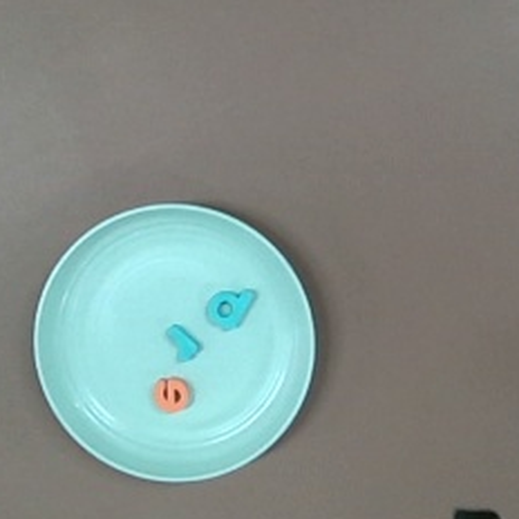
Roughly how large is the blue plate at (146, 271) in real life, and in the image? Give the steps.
Actual size ≈ 19.8 cm
Opposite edges: (76, 243), (273, 441)
Apparent size = √((273 - 76)² + (441 - 243)²) = 279 px
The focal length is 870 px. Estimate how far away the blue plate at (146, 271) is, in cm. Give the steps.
Distance from the camera = focal length × actual size / apparent size = 870 × 19.8 / 279 = 61.7 cm
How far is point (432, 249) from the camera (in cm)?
61.5
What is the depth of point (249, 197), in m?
0.621
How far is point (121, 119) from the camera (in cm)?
62.3
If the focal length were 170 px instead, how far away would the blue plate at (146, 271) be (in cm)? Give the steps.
Distance from the camera = focal length × actual size / apparent size = 170 × 19.8 / 279 = 12.1 cm
